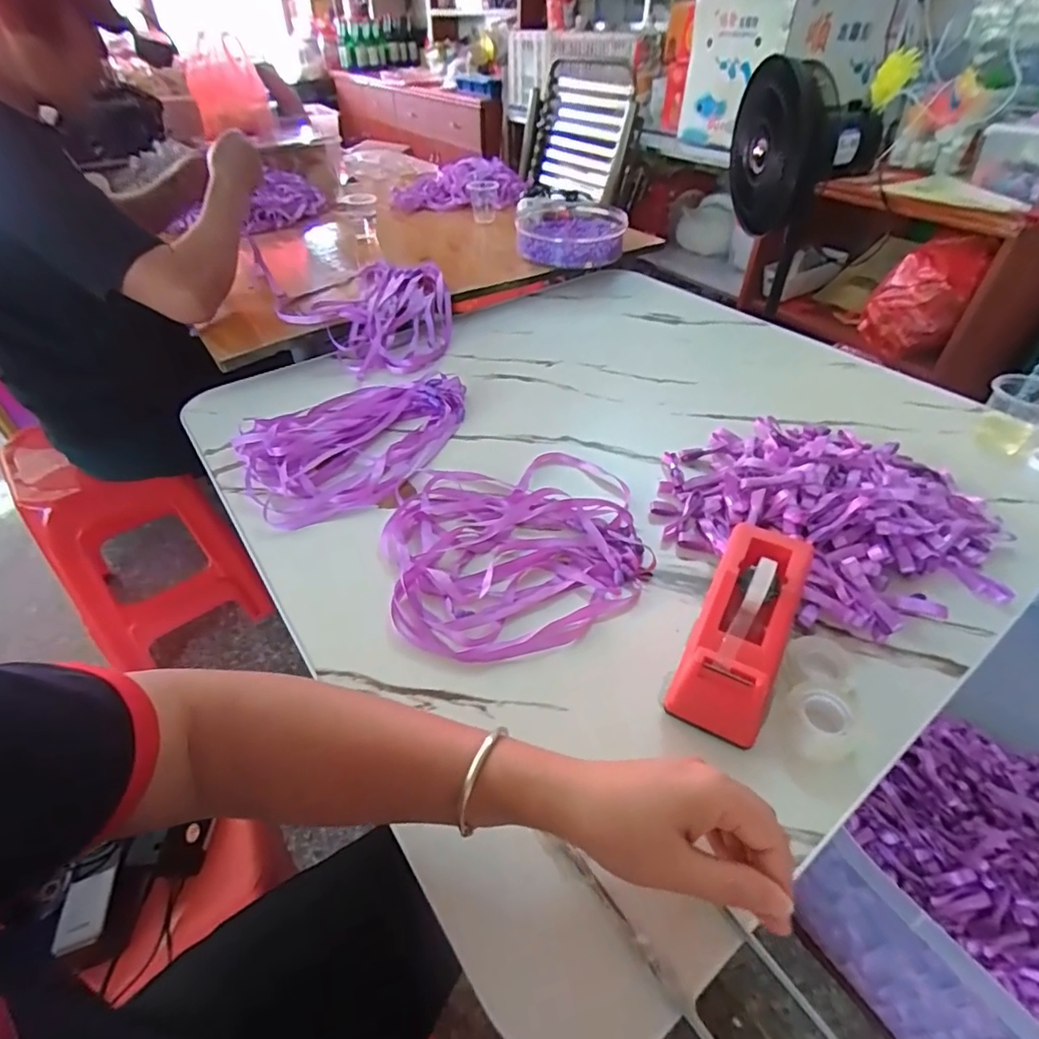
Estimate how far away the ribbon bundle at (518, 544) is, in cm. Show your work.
Opposite edges: (384, 557), (654, 557)
Actual size ≈ 24.9 cm
Size in the image = 654 - 384 = 270 px
Focal length ≈ 540 px
Distance = focal length * actual size / size in the image = 540 * 24.9 / 270 = 49.8 cm
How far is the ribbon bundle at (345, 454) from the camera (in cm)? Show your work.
Opposite edges: (244, 482), (465, 415)
Actual size ≈ 26.6 cm
Size in the image = sqrt((465 - 244)^2 + (482 - 415)^2) = 231 px
Distance = focal length * actual size / size in the image = 540 * 26.6 / 231 = 62.2 cm
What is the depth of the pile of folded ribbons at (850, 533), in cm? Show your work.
Opposite edges: (651, 503), (1013, 594)
Actual size ≈ 35.3 cm
Size in the image = sqrt((1013 - 651)^2 + (594 - 503)^2) = 373 px
Distance = focal length * actual size / size in the image = 540 * 35.3 / 373 = 51.1 cm
